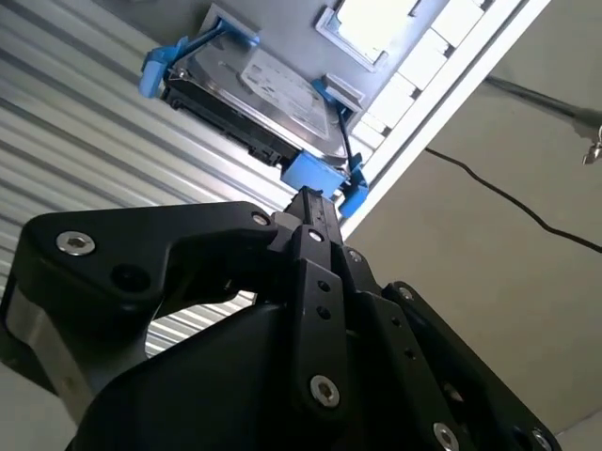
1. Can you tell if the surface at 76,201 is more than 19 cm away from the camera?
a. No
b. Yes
b. Yes
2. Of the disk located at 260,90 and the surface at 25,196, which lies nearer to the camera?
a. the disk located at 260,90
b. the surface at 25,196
a. the disk located at 260,90
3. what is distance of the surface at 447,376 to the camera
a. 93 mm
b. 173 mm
a. 93 mm
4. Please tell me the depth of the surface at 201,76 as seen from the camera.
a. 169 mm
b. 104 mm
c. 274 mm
a. 169 mm
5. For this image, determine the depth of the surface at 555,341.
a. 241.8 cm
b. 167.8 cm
b. 167.8 cm
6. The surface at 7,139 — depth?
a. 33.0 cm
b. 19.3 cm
a. 33.0 cm
